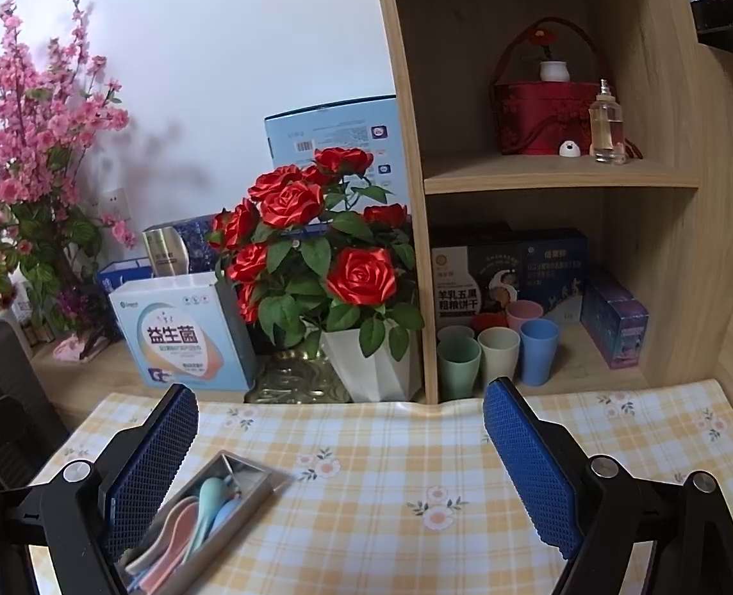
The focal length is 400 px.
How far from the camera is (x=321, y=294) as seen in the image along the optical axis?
0.49 metres

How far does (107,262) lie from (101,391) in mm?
437

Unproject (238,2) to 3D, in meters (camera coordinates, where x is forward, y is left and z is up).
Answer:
(0.672, 0.275, 0.661)

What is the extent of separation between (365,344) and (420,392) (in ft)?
0.73

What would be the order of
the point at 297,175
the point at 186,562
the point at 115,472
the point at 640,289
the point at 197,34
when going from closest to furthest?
1. the point at 115,472
2. the point at 186,562
3. the point at 297,175
4. the point at 640,289
5. the point at 197,34

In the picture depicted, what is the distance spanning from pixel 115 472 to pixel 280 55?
875 millimetres

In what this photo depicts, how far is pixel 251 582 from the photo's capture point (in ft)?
1.17

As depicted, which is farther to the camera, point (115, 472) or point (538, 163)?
point (538, 163)

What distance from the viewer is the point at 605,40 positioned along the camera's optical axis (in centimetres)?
53.6

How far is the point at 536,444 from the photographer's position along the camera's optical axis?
0.09 meters

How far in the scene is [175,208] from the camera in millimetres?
921

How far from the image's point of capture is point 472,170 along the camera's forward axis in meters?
0.50

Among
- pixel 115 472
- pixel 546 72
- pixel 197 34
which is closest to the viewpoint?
pixel 115 472

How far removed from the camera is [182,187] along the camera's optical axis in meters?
0.89

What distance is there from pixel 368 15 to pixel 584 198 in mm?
599

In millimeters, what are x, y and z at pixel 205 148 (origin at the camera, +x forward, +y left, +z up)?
(842, 381, 357)

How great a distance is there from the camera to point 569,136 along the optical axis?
0.56m

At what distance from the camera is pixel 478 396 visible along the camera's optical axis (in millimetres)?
645

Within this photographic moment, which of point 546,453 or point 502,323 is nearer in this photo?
point 546,453

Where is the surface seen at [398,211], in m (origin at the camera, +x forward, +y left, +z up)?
(0.576, -0.049, 0.127)

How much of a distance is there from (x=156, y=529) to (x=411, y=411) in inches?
16.21

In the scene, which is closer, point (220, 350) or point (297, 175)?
point (297, 175)

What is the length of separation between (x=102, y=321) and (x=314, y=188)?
91.8 cm
